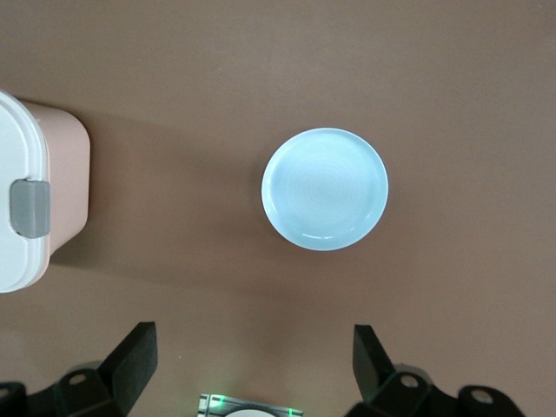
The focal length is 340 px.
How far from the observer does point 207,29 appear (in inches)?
17.81

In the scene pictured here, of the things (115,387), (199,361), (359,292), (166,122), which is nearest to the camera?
(115,387)

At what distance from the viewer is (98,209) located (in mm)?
529

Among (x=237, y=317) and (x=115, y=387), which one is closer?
(x=115, y=387)

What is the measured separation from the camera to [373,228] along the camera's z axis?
0.53 meters

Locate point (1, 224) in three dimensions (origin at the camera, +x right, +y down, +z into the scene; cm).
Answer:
(-30.6, 1.6, 36.6)

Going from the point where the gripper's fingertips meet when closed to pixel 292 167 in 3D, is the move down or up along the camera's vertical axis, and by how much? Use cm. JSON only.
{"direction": "up", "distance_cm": 12.2}

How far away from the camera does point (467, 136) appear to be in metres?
0.48

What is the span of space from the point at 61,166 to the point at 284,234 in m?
0.31

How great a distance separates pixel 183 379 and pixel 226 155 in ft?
1.39

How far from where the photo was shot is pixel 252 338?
589 mm

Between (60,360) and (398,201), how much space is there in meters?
0.66

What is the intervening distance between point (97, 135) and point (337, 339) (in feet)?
1.67

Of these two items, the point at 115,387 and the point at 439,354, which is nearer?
the point at 115,387

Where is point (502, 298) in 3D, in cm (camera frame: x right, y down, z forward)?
(37.2, 14.8, 55.6)

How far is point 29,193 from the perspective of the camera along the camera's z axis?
0.35m

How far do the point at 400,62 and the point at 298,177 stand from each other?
8.33 inches

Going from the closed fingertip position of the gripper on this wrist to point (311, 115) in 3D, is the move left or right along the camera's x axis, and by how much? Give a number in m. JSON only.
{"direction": "right", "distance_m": 0.056}

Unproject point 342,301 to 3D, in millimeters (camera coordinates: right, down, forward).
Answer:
(105, 155, 565)

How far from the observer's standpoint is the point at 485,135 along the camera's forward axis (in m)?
0.48

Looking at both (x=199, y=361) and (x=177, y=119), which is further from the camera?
(x=199, y=361)

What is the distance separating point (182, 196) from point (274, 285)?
0.679ft

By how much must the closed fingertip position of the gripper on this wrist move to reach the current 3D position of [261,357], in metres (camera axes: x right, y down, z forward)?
(-0.022, 0.205, 0.436)

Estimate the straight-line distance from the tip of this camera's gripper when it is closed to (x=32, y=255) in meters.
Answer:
0.35

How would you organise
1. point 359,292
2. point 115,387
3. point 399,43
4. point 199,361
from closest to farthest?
point 115,387
point 399,43
point 359,292
point 199,361

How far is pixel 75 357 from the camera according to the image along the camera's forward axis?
0.61m

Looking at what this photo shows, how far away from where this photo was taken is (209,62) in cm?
46.4
